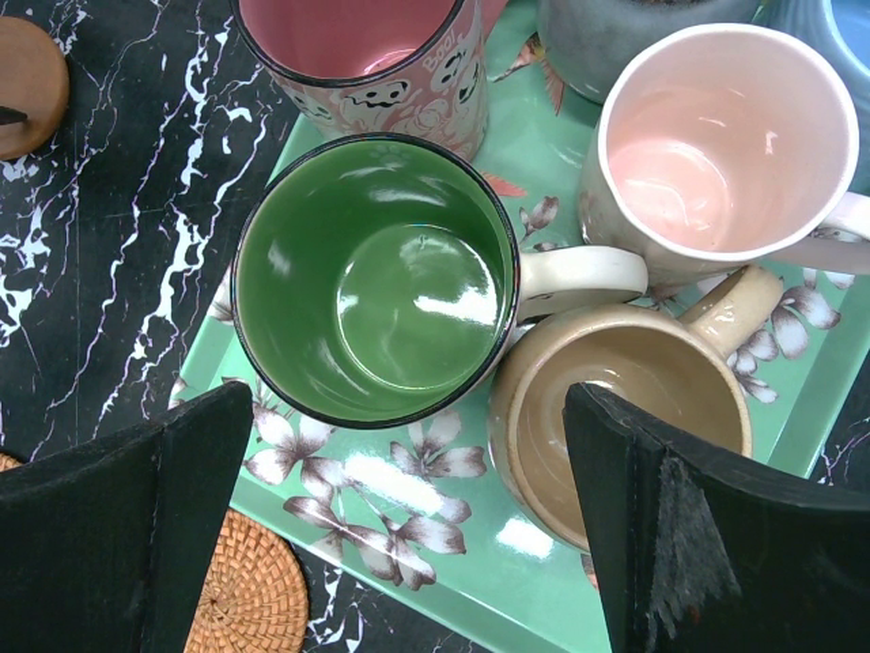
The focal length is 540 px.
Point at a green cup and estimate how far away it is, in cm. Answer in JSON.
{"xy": [385, 282], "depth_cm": 28.0}
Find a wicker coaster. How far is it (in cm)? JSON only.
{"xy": [252, 608], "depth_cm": 29.2}
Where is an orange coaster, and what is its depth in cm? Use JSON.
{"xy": [34, 75], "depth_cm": 32.7}
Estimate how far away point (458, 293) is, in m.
0.276
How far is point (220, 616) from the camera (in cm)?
29.5
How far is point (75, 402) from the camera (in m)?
0.319
